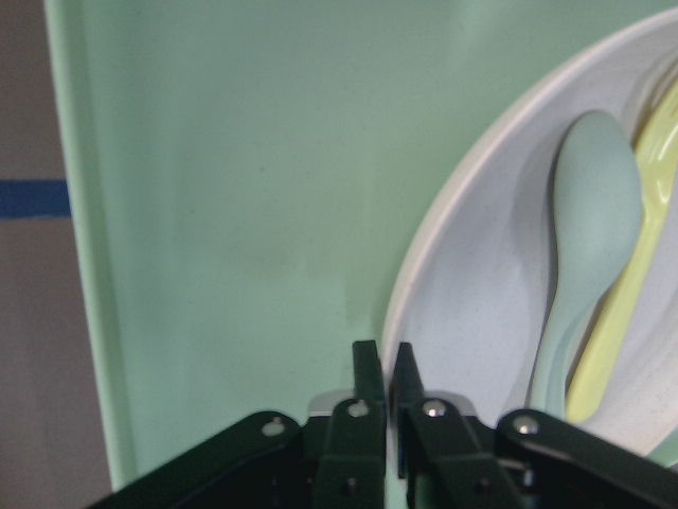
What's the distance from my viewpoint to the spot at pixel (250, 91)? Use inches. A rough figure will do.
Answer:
6 inches.
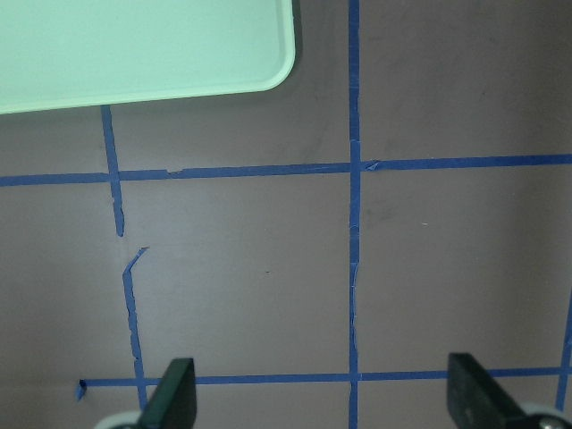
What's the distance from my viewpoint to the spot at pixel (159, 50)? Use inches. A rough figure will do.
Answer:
15 inches.
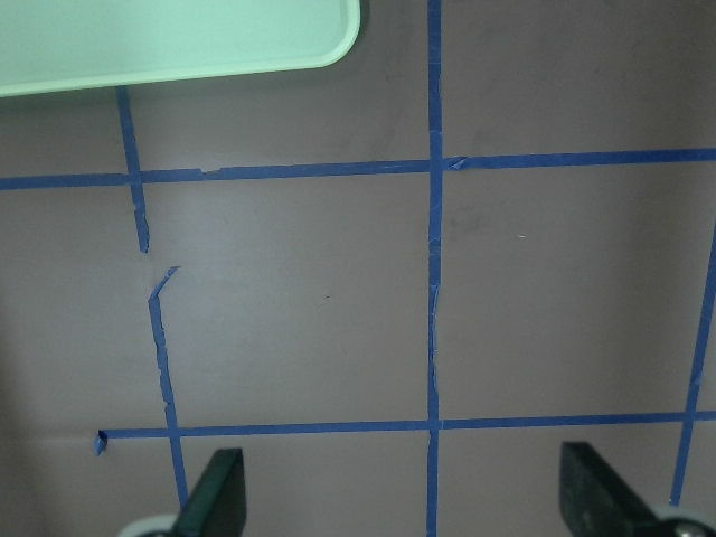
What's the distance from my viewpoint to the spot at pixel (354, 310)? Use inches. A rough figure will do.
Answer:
18 inches.
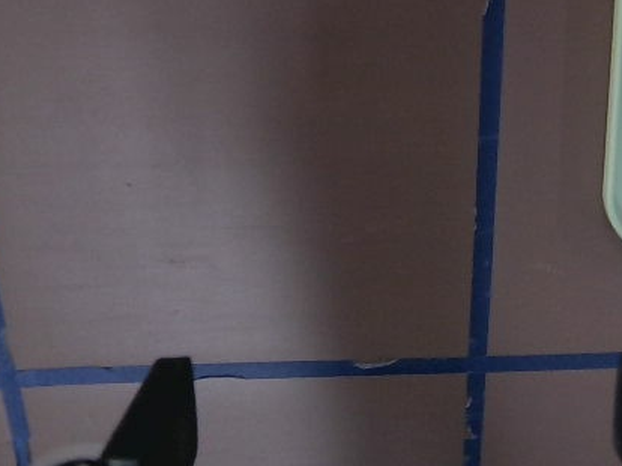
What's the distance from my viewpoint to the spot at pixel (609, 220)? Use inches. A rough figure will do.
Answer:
13 inches.
